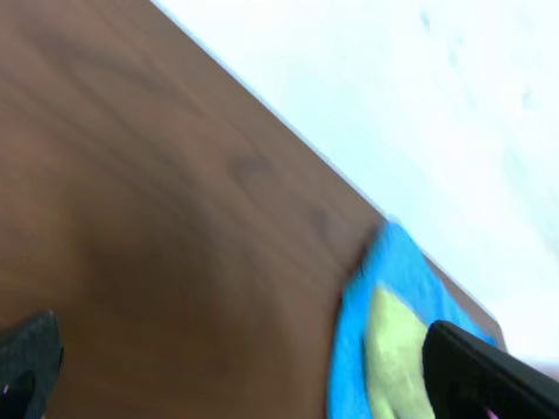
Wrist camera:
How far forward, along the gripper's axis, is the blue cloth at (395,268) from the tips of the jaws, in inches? approx. 8.7 inches
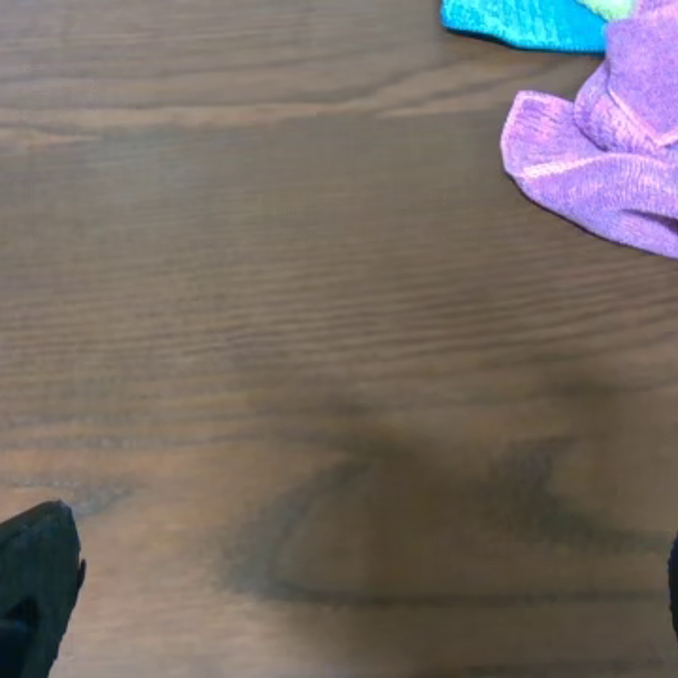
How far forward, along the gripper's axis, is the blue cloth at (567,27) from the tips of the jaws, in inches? approx. 12.5 inches
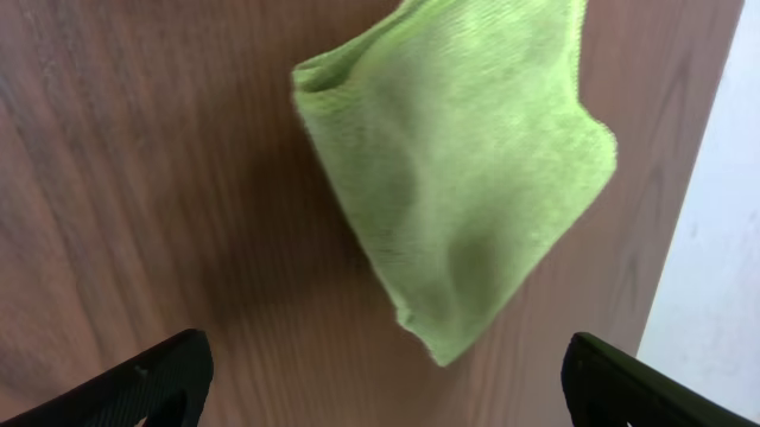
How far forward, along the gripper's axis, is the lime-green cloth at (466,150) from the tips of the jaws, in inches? approx. 3.8 inches
